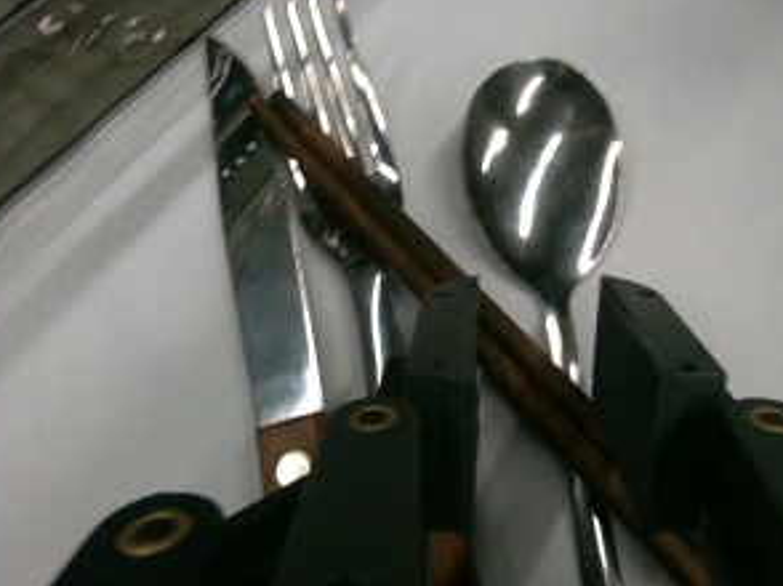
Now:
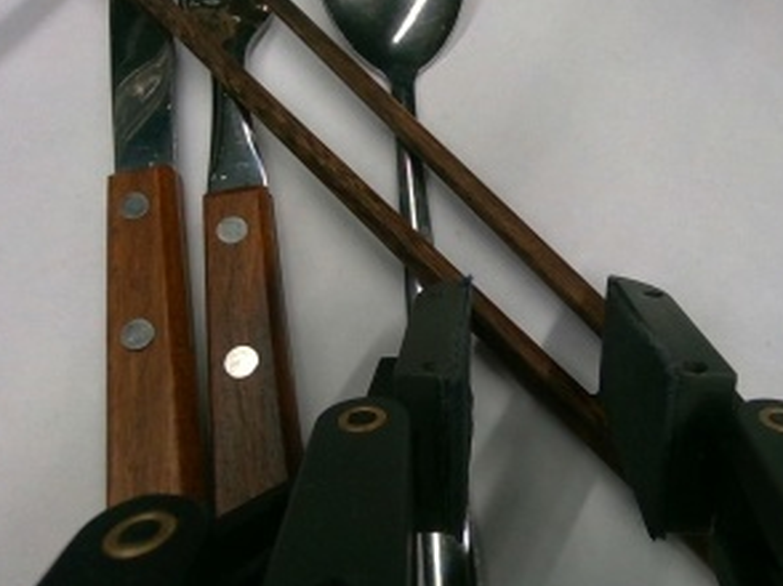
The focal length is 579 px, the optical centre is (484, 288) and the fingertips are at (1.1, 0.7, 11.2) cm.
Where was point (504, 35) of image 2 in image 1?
[659, 246]
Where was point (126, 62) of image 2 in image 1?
[254, 274]
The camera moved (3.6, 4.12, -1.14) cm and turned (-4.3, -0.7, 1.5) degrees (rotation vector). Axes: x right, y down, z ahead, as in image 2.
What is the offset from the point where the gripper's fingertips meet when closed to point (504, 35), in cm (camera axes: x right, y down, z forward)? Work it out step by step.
Same point in image 1: (659, 246)
Lens distortion: small
Without the rotation = (659, 246) rotated by (4.3, 0.7, -1.5) degrees = (667, 197)
Shift in x = 667 − 504 = 163 px
Pixels from centre = 667 − 484 = 183 px
Depth = (focal length × move right − pixels from centre × move ahead) / shift = (579 × 3.6 − 183 × (-1.14)) / 163 = (2084.4 − (-208.62)) / 163 = 2293.02 / 163 = 14.1 cm
Right of the camera = (x − centre x) × depth / focal length = (504 − 484) × 14.1 / 579 = 0.5 cm
Down from the camera = (y − centre y) × depth / focal length = (35 − 288) × 14.1 / 579 = -6.2 cm
From the fingertips = (right, down, depth) − fingertips = (0.5, -6.2, 14.1) − (1.1, 0.7, 11.2) = (-0.6, -6.9, 2.9) cm
Between the fingers? no
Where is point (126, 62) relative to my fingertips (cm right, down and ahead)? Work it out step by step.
Same point in image 1: (254, 274)
Lens distortion: small
Without the rotation = (254, 274) rotated by (4.3, 0.7, -1.5) degrees = (260, 236)
Shift in y = 236 − 62 = 174 px
Pixels from centre = 236 − 288 = -52 px
Depth = (focal length × move down − pixels from centre × move ahead) / shift = (579 × 4.12 − (-52) × (-1.14)) / 174 = (2385.48 − 59.28) / 174 = 2326.2 / 174 = 13.4 cm
Right of the camera = (x − centre x) × depth / focal length = (126 − 484) × 13.4 / 579 = -8.3 cm
Down from the camera = (y − centre y) × depth / focal length = (62 − 288) × 13.4 / 579 = -5.2 cm
From the fingertips = (right, down, depth) − fingertips = (-8.3, -5.2, 13.4) − (1.1, 0.7, 11.2) = (-9.4, -5.9, 2.2) cm
Between the fingers? no
